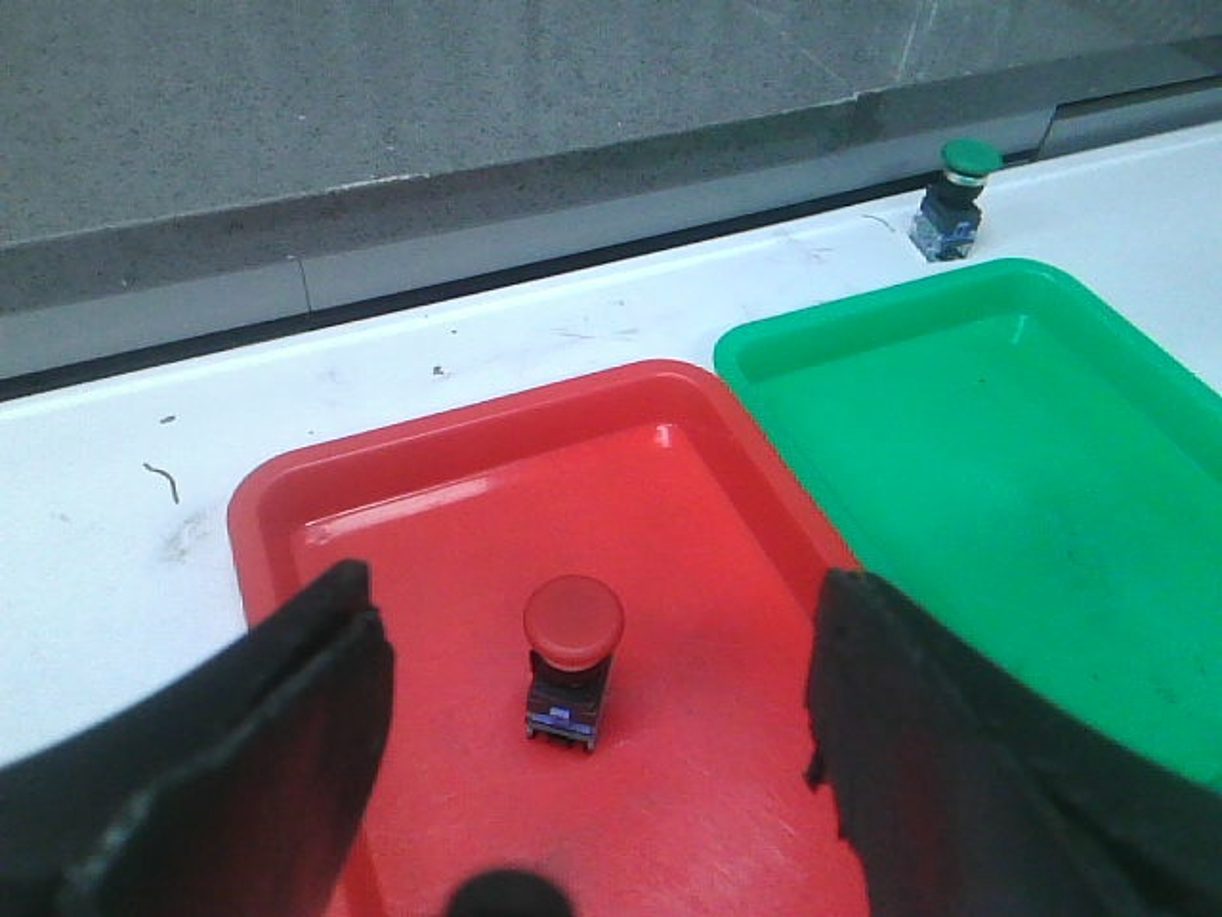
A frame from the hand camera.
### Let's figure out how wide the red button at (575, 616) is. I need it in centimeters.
Somewhere near 3.6 centimeters.

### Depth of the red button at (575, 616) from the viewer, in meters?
That's 0.347 meters.

